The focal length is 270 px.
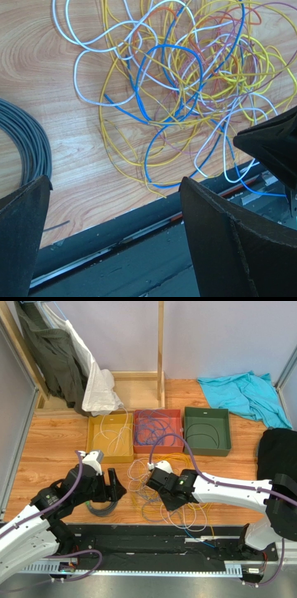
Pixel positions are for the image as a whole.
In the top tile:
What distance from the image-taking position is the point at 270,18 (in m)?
0.38

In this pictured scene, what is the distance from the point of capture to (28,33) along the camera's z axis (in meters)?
0.21

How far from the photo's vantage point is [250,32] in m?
0.36

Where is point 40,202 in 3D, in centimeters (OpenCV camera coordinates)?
(-5.2, 2.6, 12.4)

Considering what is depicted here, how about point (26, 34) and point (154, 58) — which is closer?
point (26, 34)

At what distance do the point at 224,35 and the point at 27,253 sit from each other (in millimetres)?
321

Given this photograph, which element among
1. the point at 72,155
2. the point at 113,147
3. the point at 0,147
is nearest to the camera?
the point at 0,147

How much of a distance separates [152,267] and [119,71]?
22.1cm

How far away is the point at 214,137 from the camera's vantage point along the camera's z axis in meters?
0.35

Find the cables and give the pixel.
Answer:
(183, 81)

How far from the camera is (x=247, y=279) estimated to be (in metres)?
0.08

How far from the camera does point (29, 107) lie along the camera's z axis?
8.54 inches

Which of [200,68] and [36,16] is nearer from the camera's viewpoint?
[36,16]

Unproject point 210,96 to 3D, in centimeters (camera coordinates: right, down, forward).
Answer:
(7.1, -6.1, 32.4)

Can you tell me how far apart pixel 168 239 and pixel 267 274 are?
0.869 feet

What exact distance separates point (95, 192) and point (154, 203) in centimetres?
8.1

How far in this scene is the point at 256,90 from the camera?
382 mm

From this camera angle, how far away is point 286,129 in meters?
0.22
